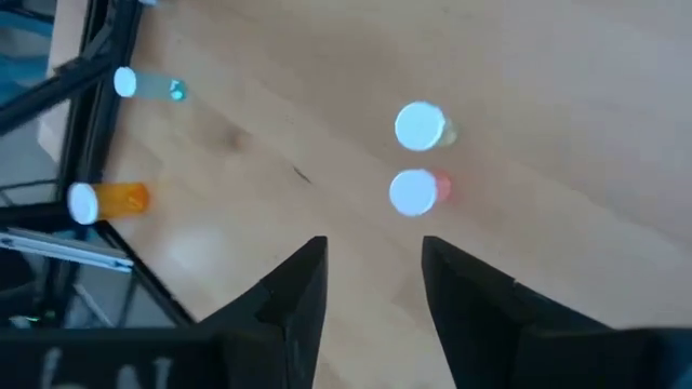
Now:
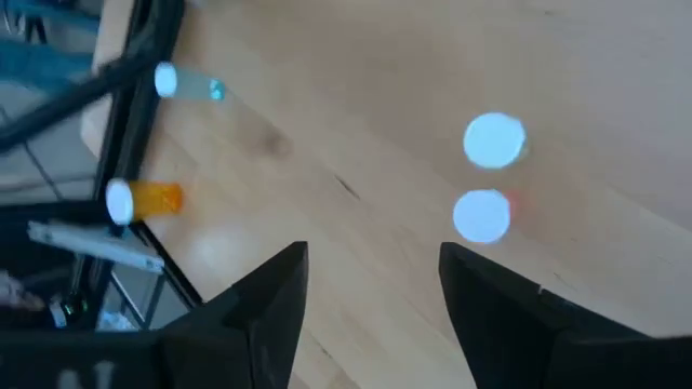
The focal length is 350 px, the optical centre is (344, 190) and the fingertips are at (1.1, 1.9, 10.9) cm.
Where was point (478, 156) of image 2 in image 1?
[406, 140]
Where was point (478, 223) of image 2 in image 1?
[411, 198]
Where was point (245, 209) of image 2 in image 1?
[212, 204]
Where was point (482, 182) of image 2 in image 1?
[413, 163]
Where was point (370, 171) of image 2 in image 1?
[322, 160]
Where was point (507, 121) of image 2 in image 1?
[429, 109]
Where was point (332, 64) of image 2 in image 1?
[283, 61]
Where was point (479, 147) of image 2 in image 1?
[405, 131]
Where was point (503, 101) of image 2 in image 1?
[428, 88]
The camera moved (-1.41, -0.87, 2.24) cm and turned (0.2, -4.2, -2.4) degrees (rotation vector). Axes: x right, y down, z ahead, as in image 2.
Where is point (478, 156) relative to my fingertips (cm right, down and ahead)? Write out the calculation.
Same point in image 1: (406, 140)
Lens distortion: small
Corrected for the turn = (406, 140) rotated by (-0.2, 4.2, 2.4) degrees = (435, 144)
Disparity in x = 435 - 478 = -43 px
Pixels from centre = 435 - 344 = 91 px
Depth = (focal length × move right - pixels from centre × move ahead) / disparity = (350 × (-1.41) - 91 × 2.24) / (-43) = (-493.5 - 203.84) / (-43) = -697.34 / (-43) = 16.2 cm
Right of the camera = (x - centre x) × depth / focal length = (478 - 344) × 16.2 / 350 = 6.2 cm
Down from the camera = (y - centre y) × depth / focal length = (156 - 190) × 16.2 / 350 = -1.6 cm
From the fingertips = (right, down, depth) - fingertips = (6.2, -1.6, 16.2) - (1.1, 1.9, 10.9) = (5.1, -3.5, 5.3) cm
Is that point where the fingertips would close? no
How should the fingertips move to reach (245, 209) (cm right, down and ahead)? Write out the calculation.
Same point in image 1: (212, 204)
Lens distortion: small, but there's too little parallax to triangulate reliably
Depth ≈ 35.4 cm
Right of the camera = (x - centre x) × depth / focal length = (245 - 344) × 35.4 / 350 = -10.0 cm
Down from the camera = (y - centre y) × depth / focal length = (209 - 190) × 35.4 / 350 = 1.9 cm
From the fingertips = (right, down, depth) - fingertips = (-10.0, 1.9, 35.4) - (1.1, 1.9, 10.9) = (-11.1, 0.0, 24.5) cm
Is that point where the fingertips would close? no
